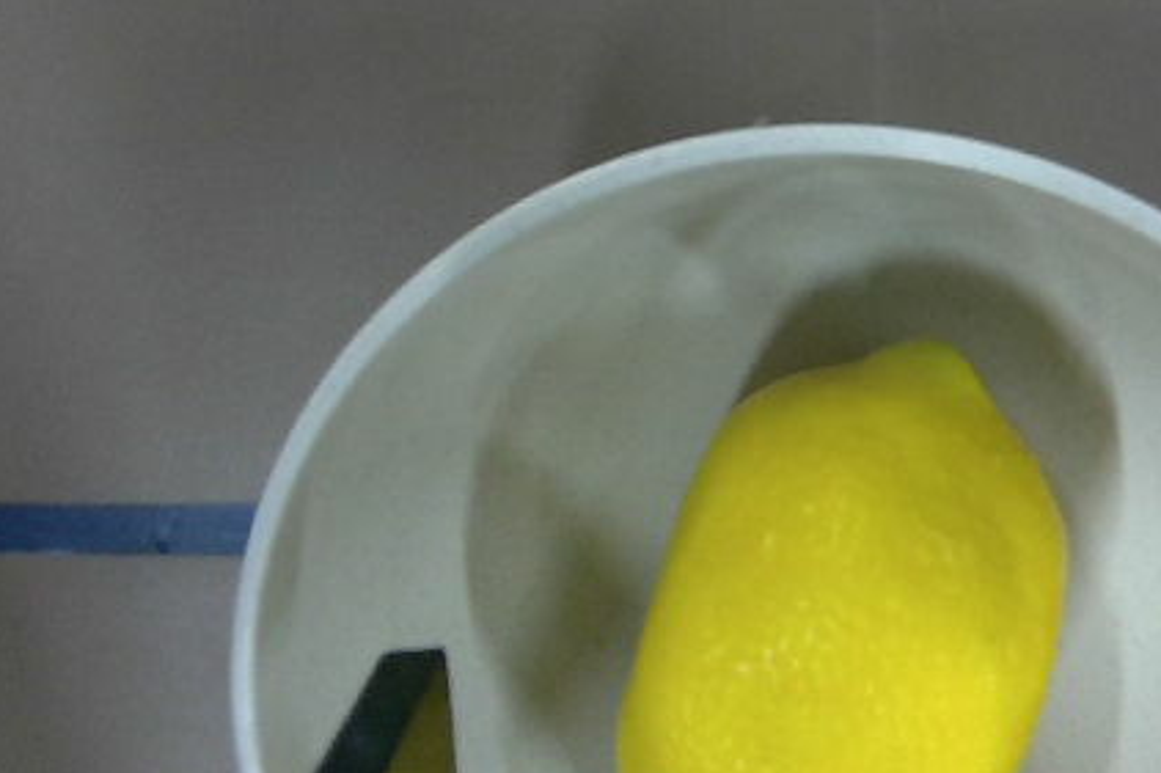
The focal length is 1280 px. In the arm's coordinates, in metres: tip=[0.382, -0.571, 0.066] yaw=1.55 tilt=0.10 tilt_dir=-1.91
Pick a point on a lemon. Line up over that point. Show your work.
Lemon: at (845, 661)
Where the gripper would land: (833, 648)
Gap right in the image ~ 0.002 m
Gap up in the image ~ -0.002 m
Image right, in the arm's axes = (cos(yaw), sin(yaw)) = (cos(1.55), sin(1.55)) = (0.021, 1.000)
Image up, in the arm's axes = (-sin(yaw), cos(yaw)) = (-1.000, 0.021)
Move = gap right * image right + gap up * image up = 0.002 * (0.021, 1.000) + (-0.002) * (-1.000, 0.021) = (0.002, 0.002) m
Target = tip + move = (0.382, -0.571) + (0.002, 0.002) = (0.384, -0.569) m
Length of the move = sqrt(0.002**2 + 0.002**2) = 0.003 m
Lined up before moving (within 0.02 m)? 0.003 < 0.02, so yes
